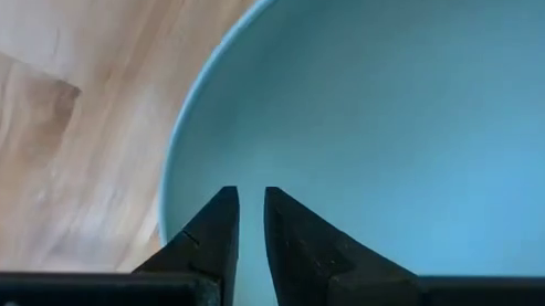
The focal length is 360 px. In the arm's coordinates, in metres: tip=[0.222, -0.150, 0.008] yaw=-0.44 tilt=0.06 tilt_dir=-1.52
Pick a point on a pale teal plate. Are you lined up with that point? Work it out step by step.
Pale teal plate: at (380, 99)
Going straight down, the gripper lands at: (249, 172)
Offset right in the image: about 0.044 m
Offset up in the image: about 0.025 m
Image right, in the arm's axes = (cos(yaw), sin(yaw)) = (cos(-0.44), sin(-0.44)) = (0.905, -0.426)
Image up, in the arm's axes = (-sin(yaw), cos(yaw)) = (0.426, 0.905)
Move = offset right * image right + offset up * image up = 0.044 * (0.905, -0.426) + 0.025 * (0.426, 0.905) = (0.050, 0.004) m
Goal = tip + move = (0.222, -0.150) + (0.050, 0.004) = (0.272, -0.146) m
Distance to move = sqrt(0.050^2 + 0.004^2) = 0.050 m
Lined up (within 0.02 m)? 0.050 >= 0.02, so no
